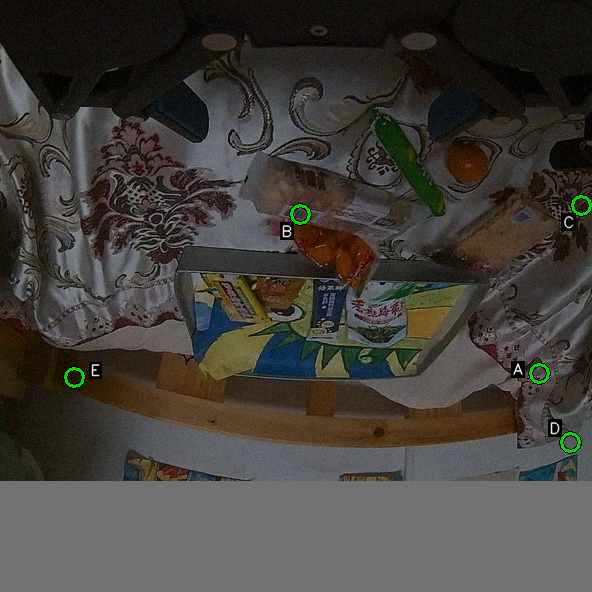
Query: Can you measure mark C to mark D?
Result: About 79.2 cm apart.
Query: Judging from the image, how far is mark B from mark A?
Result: Looks like 50.1 cm.
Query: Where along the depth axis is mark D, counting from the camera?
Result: Around 56.1 cm.
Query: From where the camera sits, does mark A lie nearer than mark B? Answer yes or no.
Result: no
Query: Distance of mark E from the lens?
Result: I'd say 48.4 cm.
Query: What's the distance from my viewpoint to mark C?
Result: Estimated at 25.6 cm.
